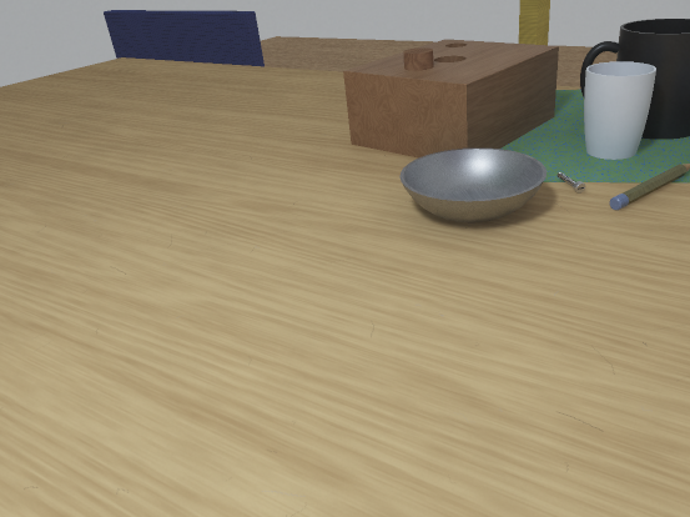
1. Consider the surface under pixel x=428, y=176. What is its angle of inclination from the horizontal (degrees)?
52 degrees
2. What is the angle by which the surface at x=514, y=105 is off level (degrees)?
90 degrees
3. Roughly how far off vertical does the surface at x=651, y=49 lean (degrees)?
0 degrees
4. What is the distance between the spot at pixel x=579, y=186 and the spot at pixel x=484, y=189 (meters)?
0.079m
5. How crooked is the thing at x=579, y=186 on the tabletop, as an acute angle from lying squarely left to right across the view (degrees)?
77 degrees
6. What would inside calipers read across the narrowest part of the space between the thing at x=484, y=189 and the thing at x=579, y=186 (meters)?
0.039m
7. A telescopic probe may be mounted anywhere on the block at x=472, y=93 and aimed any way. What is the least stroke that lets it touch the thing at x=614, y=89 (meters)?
0.070m
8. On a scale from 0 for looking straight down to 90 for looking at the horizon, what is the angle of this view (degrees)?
62 degrees
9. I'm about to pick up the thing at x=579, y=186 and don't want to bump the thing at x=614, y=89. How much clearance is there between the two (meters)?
0.064m
